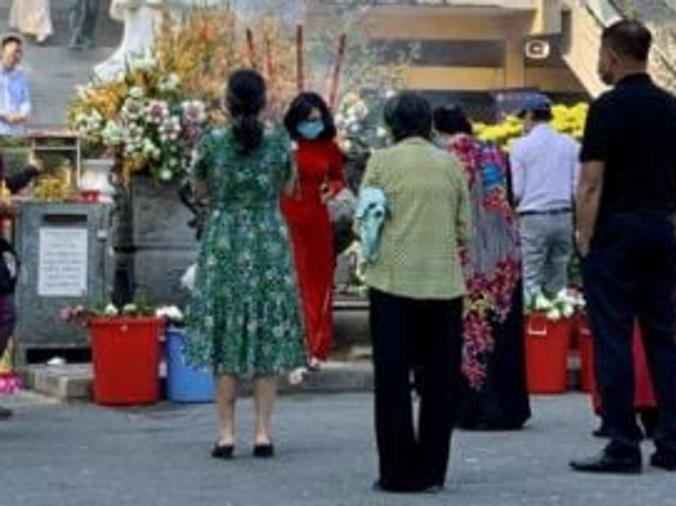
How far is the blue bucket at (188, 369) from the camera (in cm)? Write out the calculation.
Edges: (182, 326), (182, 404)
True size ≈ 40.0 cm
Size in pixels = 404 - 326 = 78 px
Focal length ≈ 2270 px
Depth = focal length * true size / size in pixels = 2270 * 40.0 / 78 = 1164.1 cm
